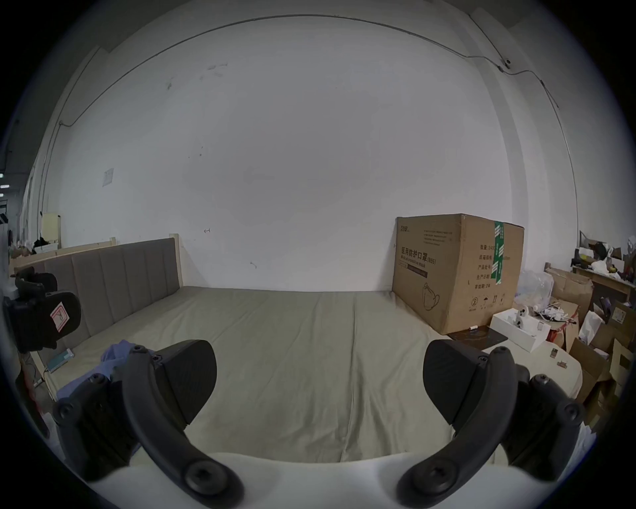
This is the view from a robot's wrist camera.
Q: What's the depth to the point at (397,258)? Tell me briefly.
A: Seen from the camera, the point at (397,258) lies at a depth of 117.0 cm.
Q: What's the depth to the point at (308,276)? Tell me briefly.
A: Seen from the camera, the point at (308,276) lies at a depth of 119.5 cm.
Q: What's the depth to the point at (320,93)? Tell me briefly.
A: Seen from the camera, the point at (320,93) lies at a depth of 101.1 cm.
